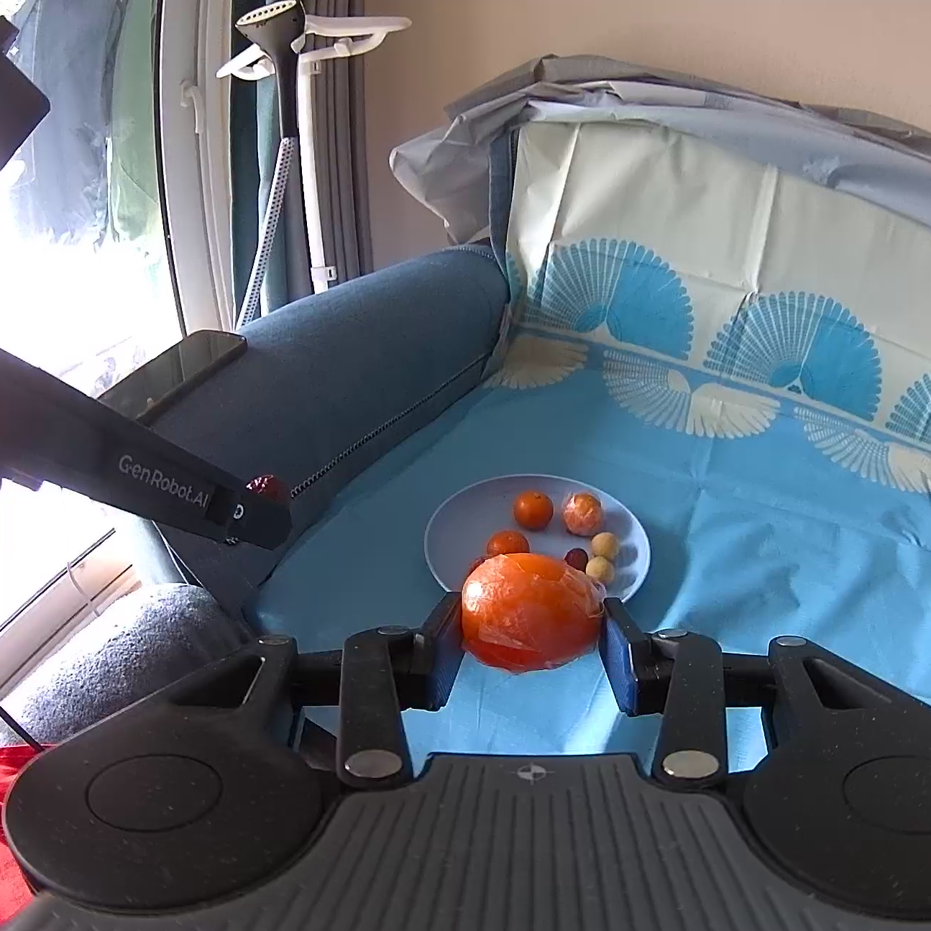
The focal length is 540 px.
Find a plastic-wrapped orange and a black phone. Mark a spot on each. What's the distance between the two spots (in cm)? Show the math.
Plastic-wrapped orange: at (532, 611), depth ≈ 12.1 cm
Black phone: at (185, 364), depth ≈ 39.8 cm
Offset in the image plane ≈ 33.8 cm
Depth offset = 39.8 - 12.1 = 27.7 cm
Distance = √(offset in the image plane² + depth offset²) = √(33.8² + 27.7²) = 43.7 cm
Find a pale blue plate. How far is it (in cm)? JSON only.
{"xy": [460, 527], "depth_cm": 47.4}
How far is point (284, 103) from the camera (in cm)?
63.9
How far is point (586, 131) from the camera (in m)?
0.67
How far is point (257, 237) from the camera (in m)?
0.85
